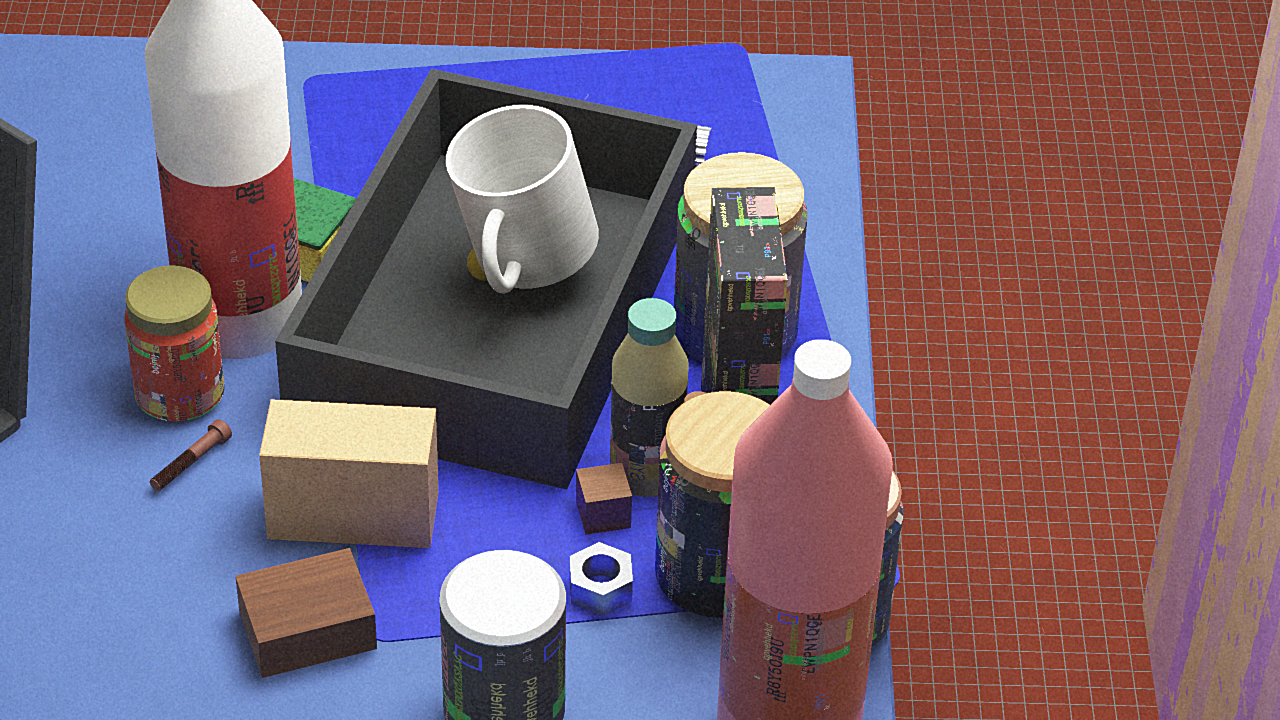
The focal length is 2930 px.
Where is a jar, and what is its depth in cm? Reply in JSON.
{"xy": [173, 343], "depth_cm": 190.3}
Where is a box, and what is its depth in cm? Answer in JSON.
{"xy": [744, 294], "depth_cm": 180.9}
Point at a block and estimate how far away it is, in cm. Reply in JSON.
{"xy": [603, 498], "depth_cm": 187.4}
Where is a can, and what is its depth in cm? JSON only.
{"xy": [503, 639], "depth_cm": 168.7}
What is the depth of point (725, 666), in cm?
172.4
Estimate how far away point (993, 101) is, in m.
3.25
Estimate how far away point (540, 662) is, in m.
1.71
